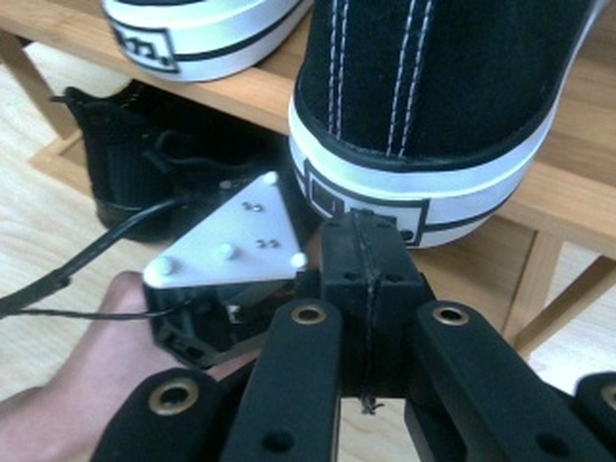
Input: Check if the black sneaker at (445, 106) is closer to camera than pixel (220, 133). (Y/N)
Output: Y
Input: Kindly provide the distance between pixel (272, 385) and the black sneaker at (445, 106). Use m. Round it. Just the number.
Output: 0.08
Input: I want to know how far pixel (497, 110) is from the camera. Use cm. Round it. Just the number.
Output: 11
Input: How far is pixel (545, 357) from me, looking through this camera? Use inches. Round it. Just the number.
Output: 11
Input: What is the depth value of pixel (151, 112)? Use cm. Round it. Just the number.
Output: 29
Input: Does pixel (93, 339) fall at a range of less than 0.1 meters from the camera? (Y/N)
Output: N
